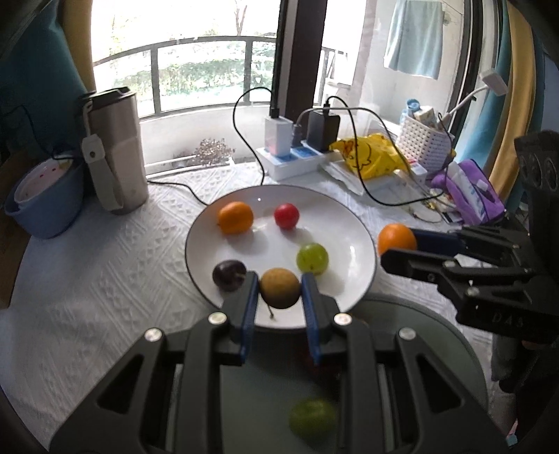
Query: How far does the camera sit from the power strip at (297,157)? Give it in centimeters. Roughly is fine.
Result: Approximately 33 centimeters
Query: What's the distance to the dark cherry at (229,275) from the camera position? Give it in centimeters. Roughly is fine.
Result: Approximately 16 centimeters
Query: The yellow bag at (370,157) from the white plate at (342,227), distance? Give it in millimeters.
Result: Approximately 139 millimeters
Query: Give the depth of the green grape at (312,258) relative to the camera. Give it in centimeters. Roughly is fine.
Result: Approximately 18 centimeters
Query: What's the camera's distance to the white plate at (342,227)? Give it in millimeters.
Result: Approximately 230 millimeters
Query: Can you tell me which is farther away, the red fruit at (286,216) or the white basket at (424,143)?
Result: The white basket
